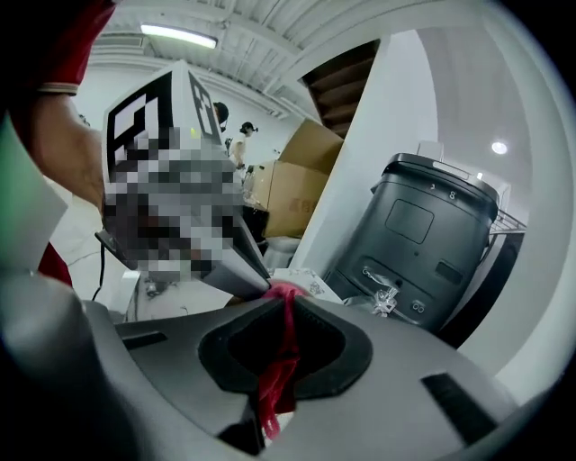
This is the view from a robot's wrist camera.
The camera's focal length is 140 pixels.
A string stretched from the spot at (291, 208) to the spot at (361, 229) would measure 43.7 cm.
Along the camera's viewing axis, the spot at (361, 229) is 56.8 cm out.
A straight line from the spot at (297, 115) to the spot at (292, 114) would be 13.0 cm long.
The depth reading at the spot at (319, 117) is 190.5 cm.
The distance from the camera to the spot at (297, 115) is 243.6 cm.
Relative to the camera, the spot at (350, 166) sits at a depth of 63.7 cm.
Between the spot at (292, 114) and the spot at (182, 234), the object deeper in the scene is the spot at (292, 114).
